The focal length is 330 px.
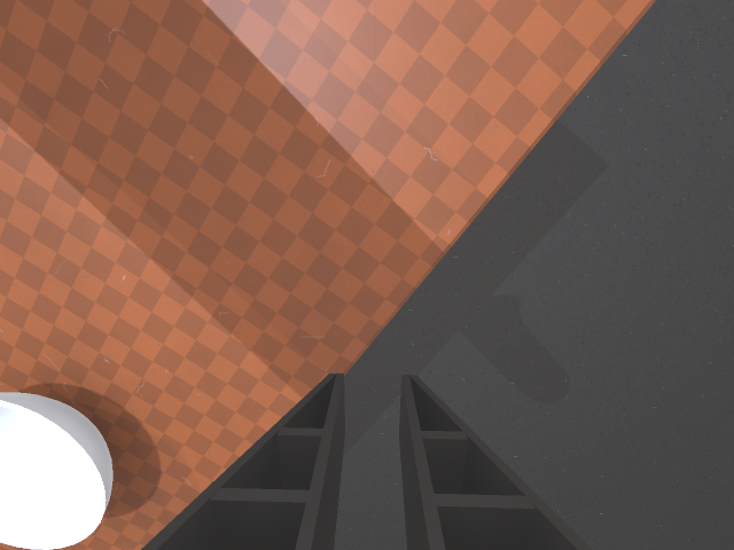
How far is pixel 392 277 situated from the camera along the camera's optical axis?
135mm

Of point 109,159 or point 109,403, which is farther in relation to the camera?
point 109,403

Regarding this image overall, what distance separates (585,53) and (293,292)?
13.4 centimetres

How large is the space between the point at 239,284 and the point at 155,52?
0.09m

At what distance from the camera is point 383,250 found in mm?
132

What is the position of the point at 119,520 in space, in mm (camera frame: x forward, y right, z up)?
(181, -134, -133)

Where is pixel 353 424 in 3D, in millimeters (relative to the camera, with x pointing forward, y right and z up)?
(1015, -40, -455)

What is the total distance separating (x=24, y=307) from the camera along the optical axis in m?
0.15

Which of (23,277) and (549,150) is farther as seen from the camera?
(549,150)

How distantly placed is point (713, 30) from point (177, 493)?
115.4cm

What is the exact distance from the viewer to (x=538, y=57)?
111 millimetres

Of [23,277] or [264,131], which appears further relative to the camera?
[23,277]

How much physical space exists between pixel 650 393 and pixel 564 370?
256 mm

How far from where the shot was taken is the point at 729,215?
2.614ft

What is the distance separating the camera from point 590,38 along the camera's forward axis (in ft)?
0.36

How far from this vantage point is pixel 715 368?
91.0 cm

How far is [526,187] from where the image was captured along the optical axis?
799 mm
